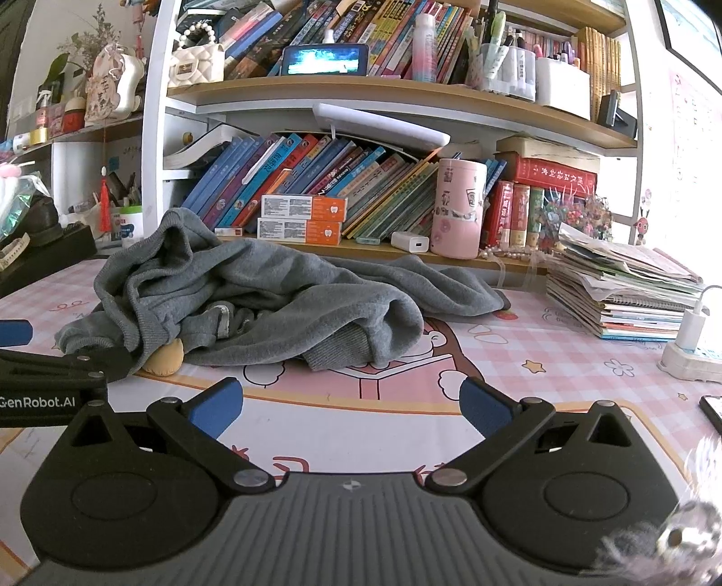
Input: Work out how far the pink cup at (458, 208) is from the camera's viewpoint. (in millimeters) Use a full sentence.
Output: The estimated depth of the pink cup at (458, 208) from the camera is 498 millimeters.
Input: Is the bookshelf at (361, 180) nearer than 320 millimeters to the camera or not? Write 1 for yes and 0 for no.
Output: 0
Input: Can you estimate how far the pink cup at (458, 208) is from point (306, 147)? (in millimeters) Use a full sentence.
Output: Between point (306, 147) and the pink cup at (458, 208), the distance is 288 millimeters.
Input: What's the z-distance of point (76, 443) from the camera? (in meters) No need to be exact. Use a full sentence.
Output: Point (76, 443) is at a depth of 0.05 meters.
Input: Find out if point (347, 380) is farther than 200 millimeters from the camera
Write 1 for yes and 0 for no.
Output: 1
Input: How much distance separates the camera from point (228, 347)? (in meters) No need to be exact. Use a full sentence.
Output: Point (228, 347) has a depth from the camera of 0.26 meters.
